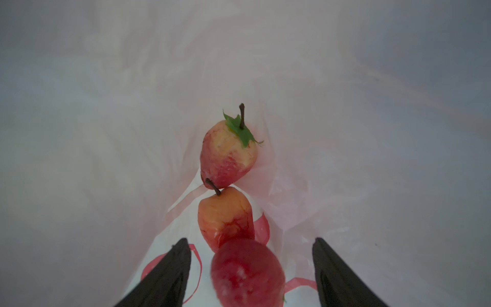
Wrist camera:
**Should the hand be moved left or right to match up with the thin translucent plastic bag near (x=360, y=82)?**
right

**Where is the thin translucent plastic bag near (x=360, y=82) vertically relative to where my hand is pointing, in the wrist camera image?**
up by 67 millimeters

**The thin translucent plastic bag near (x=360, y=82): how far in front of the fingers, along the direction the hand points?**
103 millimeters

